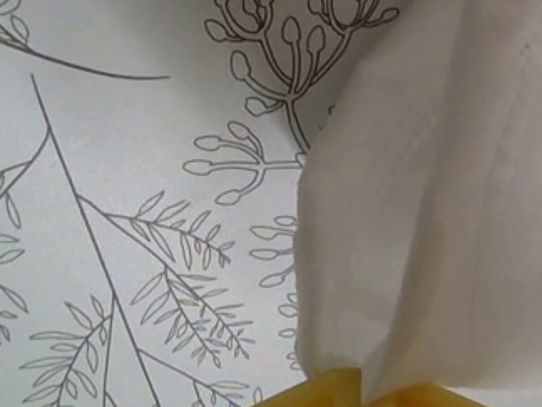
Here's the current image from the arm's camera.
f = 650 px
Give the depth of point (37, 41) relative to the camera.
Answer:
around 0.111 metres
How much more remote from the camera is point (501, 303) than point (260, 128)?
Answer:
around 0.028 metres
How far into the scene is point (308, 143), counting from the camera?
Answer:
around 0.130 metres
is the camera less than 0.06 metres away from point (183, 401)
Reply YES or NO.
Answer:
NO
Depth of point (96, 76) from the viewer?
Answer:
around 0.116 metres
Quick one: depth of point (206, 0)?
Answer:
around 0.112 metres
